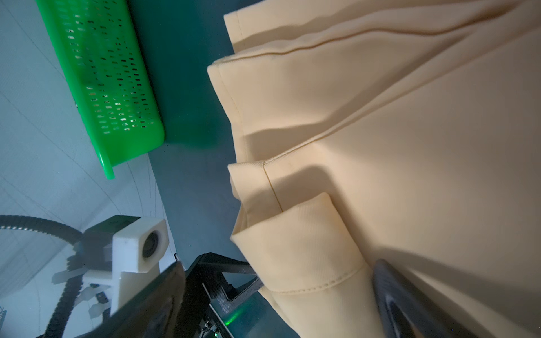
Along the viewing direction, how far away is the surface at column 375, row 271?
By my estimate, the surface at column 375, row 271 is 0.092 meters from the camera.

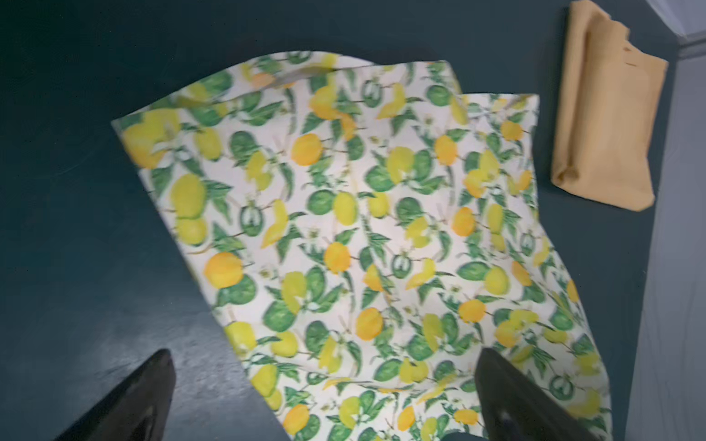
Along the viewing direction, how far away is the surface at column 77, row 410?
By my estimate, the surface at column 77, row 410 is 0.169 meters from the camera.

